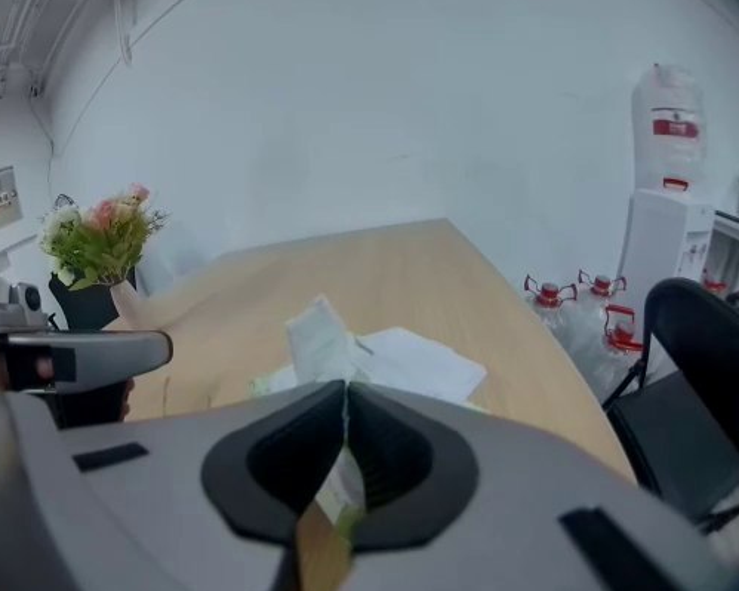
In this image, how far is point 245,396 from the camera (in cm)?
21.3

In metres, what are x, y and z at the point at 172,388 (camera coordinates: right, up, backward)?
(-0.254, -0.128, -0.223)

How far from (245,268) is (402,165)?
0.609 meters

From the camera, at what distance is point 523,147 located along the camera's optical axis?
1.897ft

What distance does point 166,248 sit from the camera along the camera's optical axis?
3.224 feet

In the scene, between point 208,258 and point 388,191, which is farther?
point 208,258

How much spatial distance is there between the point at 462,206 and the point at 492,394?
700 millimetres

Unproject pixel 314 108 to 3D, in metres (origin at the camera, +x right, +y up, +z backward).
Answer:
(-0.183, 0.639, -0.603)

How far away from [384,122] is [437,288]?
61.4 cm

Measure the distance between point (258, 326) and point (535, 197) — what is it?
3.022ft

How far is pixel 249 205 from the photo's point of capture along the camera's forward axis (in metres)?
0.807

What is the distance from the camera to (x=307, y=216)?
0.804 metres

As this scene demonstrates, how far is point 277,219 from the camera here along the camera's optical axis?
82.4 cm

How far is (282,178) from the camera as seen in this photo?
73.9 centimetres

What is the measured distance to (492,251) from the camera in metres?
0.772

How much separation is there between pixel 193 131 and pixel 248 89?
33.3 cm

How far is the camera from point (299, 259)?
0.590 meters

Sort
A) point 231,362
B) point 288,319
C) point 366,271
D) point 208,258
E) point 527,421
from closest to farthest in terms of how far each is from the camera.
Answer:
point 527,421
point 231,362
point 288,319
point 366,271
point 208,258

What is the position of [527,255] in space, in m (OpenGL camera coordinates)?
(0.612, 0.143, -0.757)

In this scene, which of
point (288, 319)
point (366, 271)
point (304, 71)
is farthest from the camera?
point (304, 71)

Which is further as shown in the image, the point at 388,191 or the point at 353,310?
the point at 388,191

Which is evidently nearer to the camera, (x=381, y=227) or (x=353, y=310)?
(x=353, y=310)

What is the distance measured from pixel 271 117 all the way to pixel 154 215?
60.4cm
